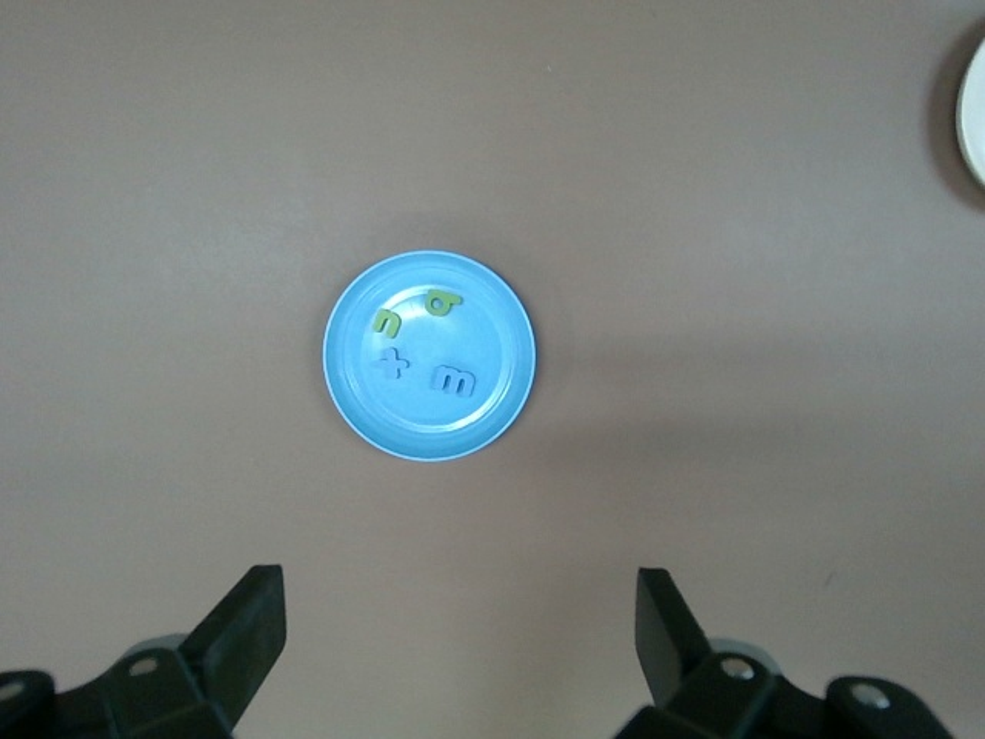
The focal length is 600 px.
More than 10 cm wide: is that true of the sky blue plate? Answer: Yes
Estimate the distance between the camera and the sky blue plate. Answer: Approximately 58.7 cm
